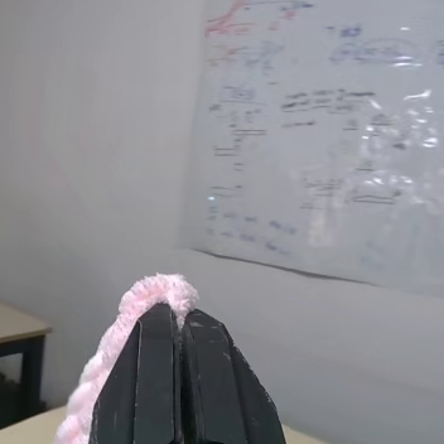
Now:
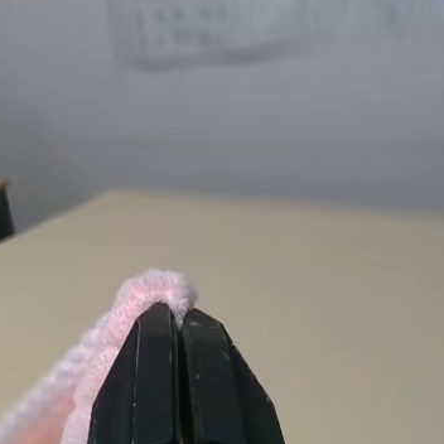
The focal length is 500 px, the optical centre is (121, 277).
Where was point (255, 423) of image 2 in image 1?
on the gripper
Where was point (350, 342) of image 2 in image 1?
out of view
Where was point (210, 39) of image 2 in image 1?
[275, 249]
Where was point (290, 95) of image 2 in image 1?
[345, 321]
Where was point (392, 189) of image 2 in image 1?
[436, 441]
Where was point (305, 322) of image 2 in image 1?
out of view
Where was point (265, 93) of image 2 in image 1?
[320, 312]
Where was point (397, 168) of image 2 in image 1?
out of view
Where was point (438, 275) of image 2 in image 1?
out of view
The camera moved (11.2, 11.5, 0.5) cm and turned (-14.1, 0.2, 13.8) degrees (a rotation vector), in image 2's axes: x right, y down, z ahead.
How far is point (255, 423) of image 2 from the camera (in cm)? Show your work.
In image 1: it moves with the camera, so can't triangulate
Depth ≈ 8.6 cm
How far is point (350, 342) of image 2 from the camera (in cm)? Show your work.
In image 1: out of view, so can't triangulate
Depth ≈ 55.6 cm
